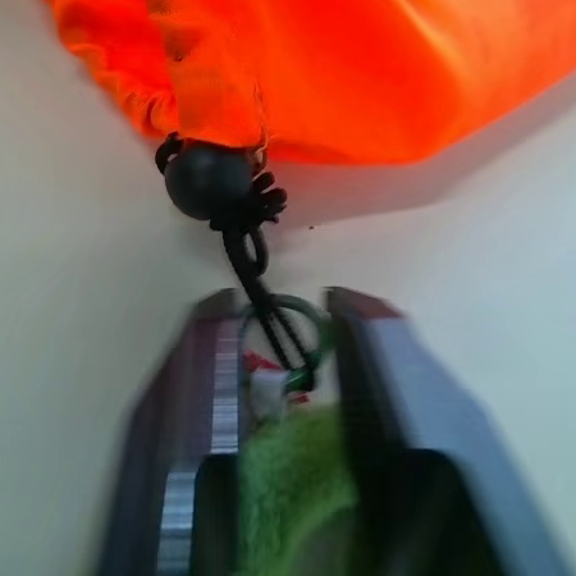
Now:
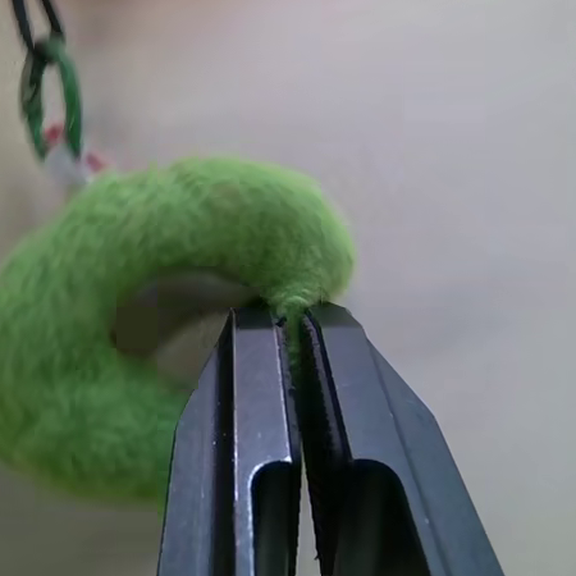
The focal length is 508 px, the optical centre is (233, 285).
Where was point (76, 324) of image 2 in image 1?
moved
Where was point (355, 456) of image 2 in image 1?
on the gripper
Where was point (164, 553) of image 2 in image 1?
on the gripper
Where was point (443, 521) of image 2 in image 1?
on the gripper
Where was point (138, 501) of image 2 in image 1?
on the gripper
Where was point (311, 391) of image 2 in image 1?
on the gripper
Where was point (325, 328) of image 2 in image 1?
on the gripper
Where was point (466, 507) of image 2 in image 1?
on the gripper
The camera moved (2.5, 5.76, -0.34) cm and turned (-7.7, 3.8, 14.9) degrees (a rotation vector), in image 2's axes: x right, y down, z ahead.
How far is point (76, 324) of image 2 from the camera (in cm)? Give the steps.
Match in image 1: it moved, so can't triangulate
Depth ~ 8.2 cm
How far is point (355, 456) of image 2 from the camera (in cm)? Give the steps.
Match in image 1: it moves with the camera, so can't triangulate
Depth ~ 6.0 cm
